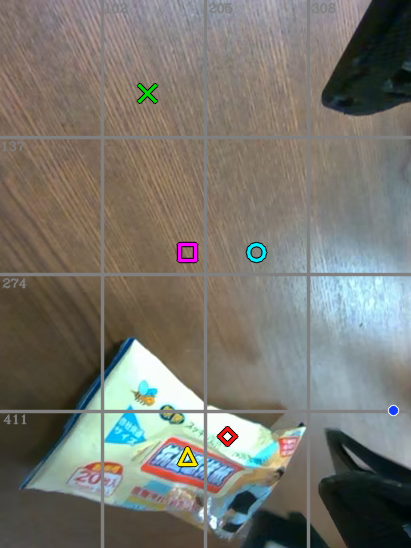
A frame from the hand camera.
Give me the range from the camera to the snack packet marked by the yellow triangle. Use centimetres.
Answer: Approximately 29.1 centimetres
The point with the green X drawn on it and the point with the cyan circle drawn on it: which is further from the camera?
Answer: The point with the cyan circle drawn on it
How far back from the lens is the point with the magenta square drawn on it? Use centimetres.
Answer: Approximately 26.3 centimetres
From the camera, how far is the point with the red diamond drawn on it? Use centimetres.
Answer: Approximately 30.1 centimetres
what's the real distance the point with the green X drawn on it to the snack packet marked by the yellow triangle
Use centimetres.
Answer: Approximately 26.2 centimetres
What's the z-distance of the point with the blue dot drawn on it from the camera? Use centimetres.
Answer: Approximately 43.9 centimetres
